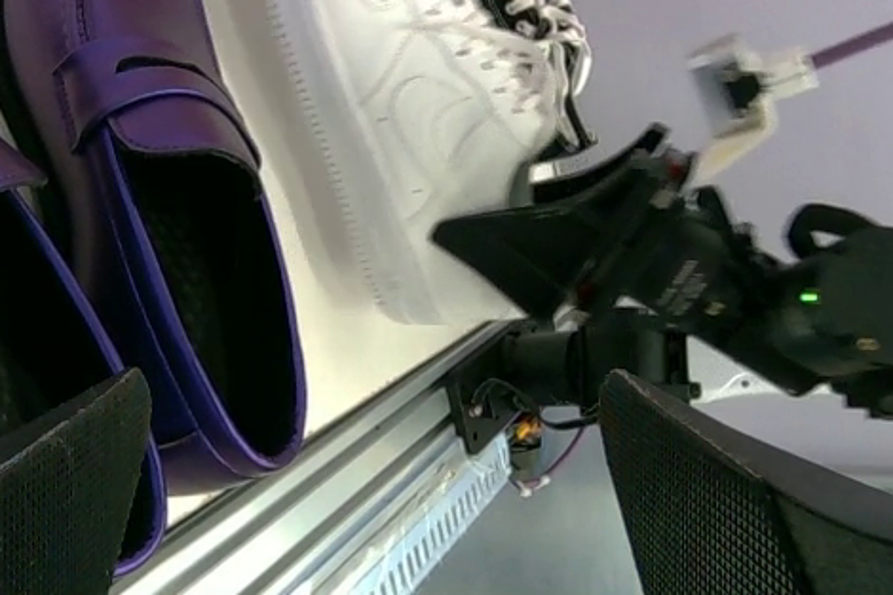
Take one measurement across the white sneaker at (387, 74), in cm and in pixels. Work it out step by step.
Physical span ~ 11.3 cm
Endpoints: (303, 106), (505, 32)
Span in the image = sqrt((505 - 303)**2 + (106 - 32)**2) = 215 px
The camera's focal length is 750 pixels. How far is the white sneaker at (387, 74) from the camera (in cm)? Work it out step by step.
Distance = focal length * physical span / span in the image = 750 * 11.3 / 215 = 39.4 cm
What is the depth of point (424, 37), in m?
0.376
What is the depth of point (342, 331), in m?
0.474
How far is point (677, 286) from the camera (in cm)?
37.1
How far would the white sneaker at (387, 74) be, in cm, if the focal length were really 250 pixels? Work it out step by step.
Distance = focal length * physical span / span in the image = 250 * 11.3 / 215 = 13.1 cm
